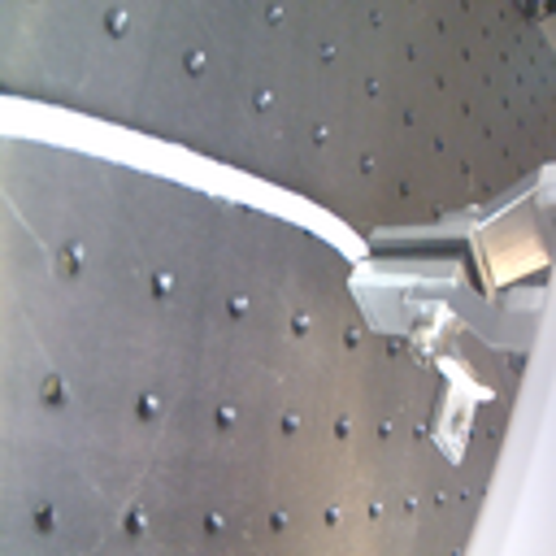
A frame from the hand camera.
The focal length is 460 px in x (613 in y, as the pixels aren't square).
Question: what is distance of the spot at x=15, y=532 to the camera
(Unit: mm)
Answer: roughly 92 mm

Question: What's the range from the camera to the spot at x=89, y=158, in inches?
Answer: roughly 4.1 in

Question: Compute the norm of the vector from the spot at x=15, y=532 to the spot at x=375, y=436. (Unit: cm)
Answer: roughly 12.5 cm

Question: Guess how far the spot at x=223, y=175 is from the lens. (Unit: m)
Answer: roughly 0.126 m

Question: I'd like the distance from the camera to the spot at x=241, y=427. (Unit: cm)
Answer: roughly 13.1 cm

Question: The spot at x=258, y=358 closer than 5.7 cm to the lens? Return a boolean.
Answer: false

